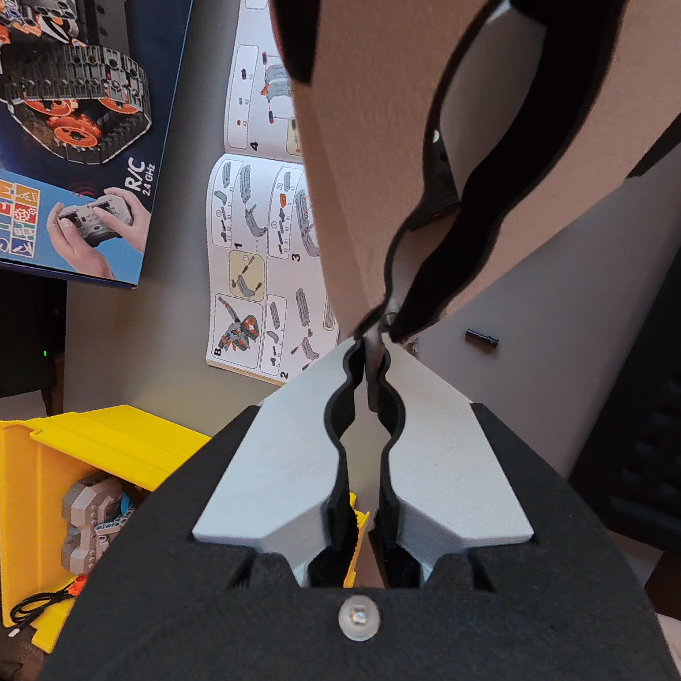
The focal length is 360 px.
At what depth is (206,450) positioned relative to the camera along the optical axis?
83 mm

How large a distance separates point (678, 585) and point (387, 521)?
415mm

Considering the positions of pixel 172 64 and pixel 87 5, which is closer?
pixel 87 5

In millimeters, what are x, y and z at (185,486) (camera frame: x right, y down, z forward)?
(-32, 31, 75)

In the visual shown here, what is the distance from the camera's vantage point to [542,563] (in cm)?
5.4

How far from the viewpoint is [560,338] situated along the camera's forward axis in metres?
0.24

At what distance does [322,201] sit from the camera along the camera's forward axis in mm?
68

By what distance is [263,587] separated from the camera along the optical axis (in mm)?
55

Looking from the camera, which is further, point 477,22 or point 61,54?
point 61,54

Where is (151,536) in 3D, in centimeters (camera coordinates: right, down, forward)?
(-3.4, 3.6, 6.5)

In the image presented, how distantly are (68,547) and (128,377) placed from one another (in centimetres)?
17.1

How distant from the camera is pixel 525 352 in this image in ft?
0.81

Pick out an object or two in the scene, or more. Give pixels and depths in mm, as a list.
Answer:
- instruction booklet (259, 267): 305 mm
- blue product box (39, 107): 257 mm
- black pin (480, 339): 252 mm
- yellow bin (84, 442): 294 mm
- grey table (566, 313): 235 mm

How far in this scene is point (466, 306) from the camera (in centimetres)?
25.8

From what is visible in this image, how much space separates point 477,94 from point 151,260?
0.34 metres

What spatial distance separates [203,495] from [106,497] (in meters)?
0.36

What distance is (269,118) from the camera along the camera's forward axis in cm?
29.0

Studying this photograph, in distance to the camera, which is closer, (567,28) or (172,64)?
(567,28)
